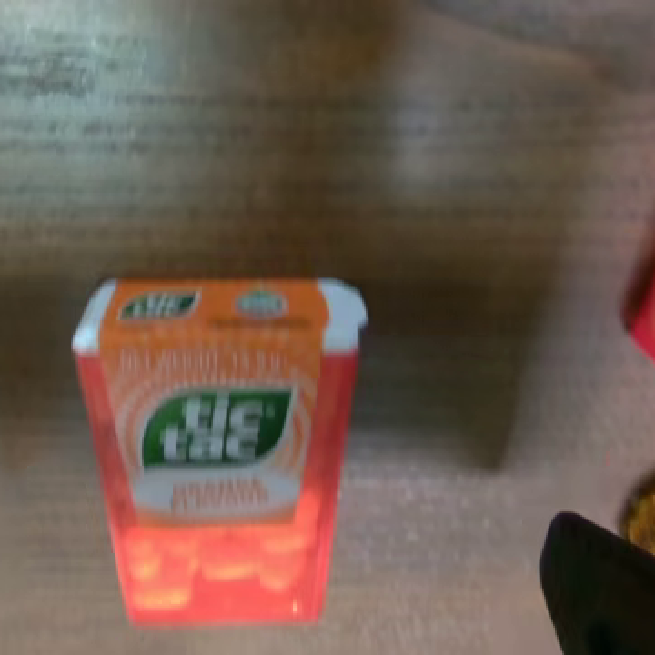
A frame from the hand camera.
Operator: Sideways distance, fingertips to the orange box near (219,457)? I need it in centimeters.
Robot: left 0.4 centimetres
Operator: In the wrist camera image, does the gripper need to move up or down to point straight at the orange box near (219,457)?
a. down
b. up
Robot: b
